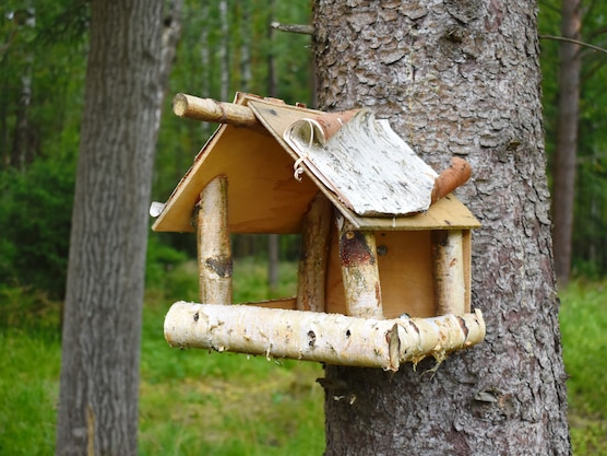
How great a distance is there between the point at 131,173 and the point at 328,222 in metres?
2.80

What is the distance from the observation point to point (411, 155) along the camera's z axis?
70.5 inches

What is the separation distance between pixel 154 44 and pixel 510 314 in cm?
344

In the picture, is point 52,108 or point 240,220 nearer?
point 240,220

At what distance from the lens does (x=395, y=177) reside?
166 centimetres

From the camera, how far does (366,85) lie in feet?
6.29

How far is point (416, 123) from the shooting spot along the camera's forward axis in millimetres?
1861

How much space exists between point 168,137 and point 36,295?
14.3 m

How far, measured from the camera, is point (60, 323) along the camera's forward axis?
8.38m

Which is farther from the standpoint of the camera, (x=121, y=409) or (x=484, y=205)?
(x=121, y=409)

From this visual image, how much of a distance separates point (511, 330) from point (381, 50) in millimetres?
813

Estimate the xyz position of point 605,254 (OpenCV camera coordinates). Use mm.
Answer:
(9182, 797, 21600)

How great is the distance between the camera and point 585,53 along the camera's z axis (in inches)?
380

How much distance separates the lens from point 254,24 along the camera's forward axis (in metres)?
19.9

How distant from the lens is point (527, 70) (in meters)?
1.95

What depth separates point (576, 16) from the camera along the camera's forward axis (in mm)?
9158

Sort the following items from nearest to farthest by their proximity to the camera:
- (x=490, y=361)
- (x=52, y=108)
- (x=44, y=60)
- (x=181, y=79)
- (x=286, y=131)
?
(x=286, y=131) → (x=490, y=361) → (x=44, y=60) → (x=52, y=108) → (x=181, y=79)

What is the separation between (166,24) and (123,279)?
13.8ft

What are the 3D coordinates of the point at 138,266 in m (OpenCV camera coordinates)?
(-1.08, 0.25, 4.66)

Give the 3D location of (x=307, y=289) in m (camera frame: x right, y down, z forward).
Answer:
(0.01, 0.18, 2.07)

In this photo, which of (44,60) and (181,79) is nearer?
(44,60)

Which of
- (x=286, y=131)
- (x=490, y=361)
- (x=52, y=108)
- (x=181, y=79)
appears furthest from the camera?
(x=181, y=79)

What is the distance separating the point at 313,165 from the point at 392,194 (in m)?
0.19
